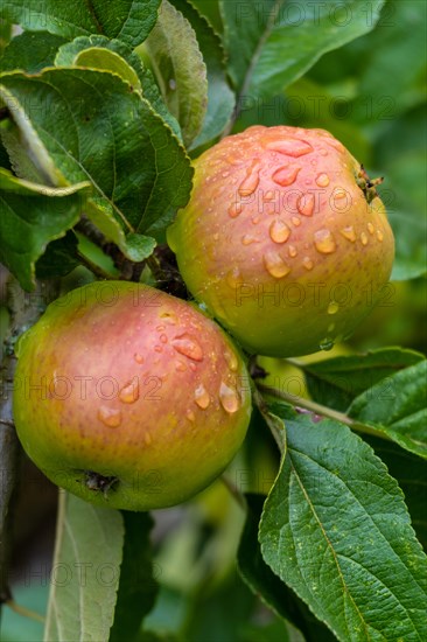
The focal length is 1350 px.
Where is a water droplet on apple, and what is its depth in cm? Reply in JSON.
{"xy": [289, 147], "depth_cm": 41.3}
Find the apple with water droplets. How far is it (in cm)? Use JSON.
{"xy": [130, 396], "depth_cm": 38.4}
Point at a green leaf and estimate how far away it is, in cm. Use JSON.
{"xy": [130, 57], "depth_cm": 41.3}
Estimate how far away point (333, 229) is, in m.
0.402
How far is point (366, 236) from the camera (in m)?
0.409
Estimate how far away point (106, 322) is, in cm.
39.7
